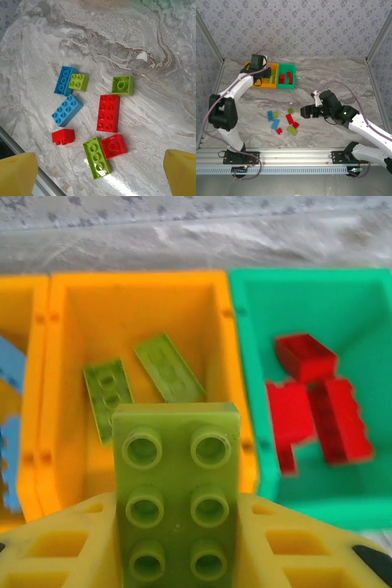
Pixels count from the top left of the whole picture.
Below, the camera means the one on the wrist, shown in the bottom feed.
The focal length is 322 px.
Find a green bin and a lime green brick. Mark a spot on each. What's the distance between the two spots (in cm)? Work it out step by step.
Green bin: at (331, 294), depth ≈ 23.8 cm
Lime green brick: at (176, 482), depth ≈ 7.8 cm
Gap in the image plane ≈ 15.2 cm
Depth gap = 23.8 − 7.8 = 16.0 cm
Total distance = √(gap in the image plane² + depth gap²) = √(15.2² + 16.0²) = 22.1 cm
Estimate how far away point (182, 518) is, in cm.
8.0
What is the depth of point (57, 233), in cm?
32.6
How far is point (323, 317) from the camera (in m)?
0.263
